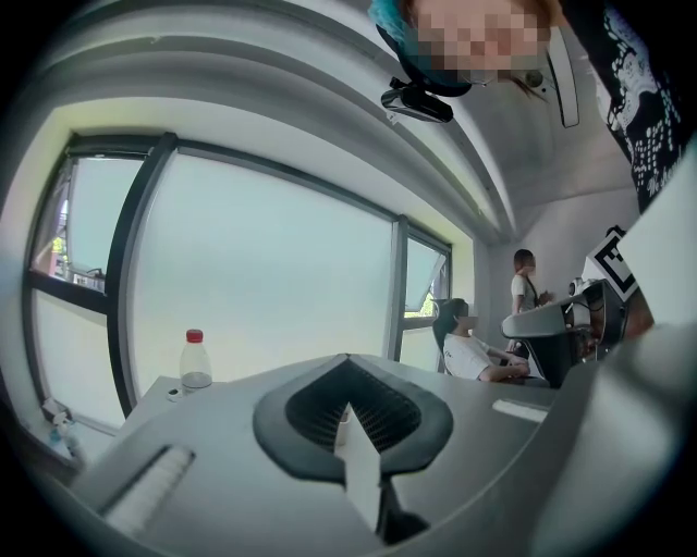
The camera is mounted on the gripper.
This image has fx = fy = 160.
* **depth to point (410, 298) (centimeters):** 171
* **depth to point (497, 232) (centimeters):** 171
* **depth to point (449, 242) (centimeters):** 175
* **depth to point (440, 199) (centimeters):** 120
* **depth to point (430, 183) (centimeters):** 111
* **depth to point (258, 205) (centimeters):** 79
